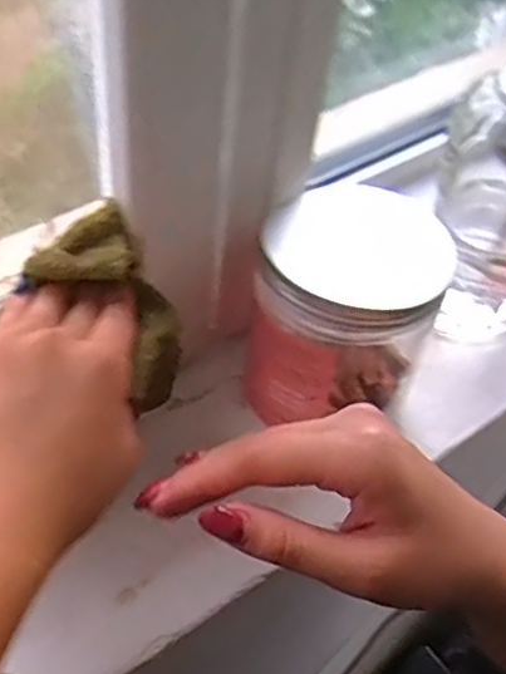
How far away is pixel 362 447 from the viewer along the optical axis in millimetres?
258

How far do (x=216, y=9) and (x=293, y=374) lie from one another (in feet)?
0.551

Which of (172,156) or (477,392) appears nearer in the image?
(172,156)

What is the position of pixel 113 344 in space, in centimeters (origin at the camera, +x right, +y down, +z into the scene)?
(-5.6, 0.4, 29.7)

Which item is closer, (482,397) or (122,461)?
(122,461)

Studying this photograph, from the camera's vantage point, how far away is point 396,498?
25.8 centimetres

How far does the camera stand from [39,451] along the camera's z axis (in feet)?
0.876

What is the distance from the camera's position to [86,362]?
0.283 m

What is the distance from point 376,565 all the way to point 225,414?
21.7 cm

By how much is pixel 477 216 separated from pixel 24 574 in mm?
399

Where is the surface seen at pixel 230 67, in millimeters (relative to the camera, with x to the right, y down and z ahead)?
(-10, -107, 319)

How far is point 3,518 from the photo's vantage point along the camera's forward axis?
253 millimetres

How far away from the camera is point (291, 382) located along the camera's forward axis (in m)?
0.387

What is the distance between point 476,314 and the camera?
1.693 feet

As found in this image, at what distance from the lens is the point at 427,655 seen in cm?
33.5

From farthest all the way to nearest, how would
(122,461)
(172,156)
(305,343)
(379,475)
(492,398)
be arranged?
(492,398) > (305,343) > (172,156) > (122,461) > (379,475)

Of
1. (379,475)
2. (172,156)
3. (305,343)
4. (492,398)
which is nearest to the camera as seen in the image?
(379,475)

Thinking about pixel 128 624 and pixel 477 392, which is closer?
pixel 128 624

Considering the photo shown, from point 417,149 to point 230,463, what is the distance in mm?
325

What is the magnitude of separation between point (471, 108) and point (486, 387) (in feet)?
0.541

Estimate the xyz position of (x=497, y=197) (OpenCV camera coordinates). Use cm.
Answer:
(15.4, -8.5, 50.1)

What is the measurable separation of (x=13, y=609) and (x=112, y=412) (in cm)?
8.4

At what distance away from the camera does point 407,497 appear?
25.9 centimetres
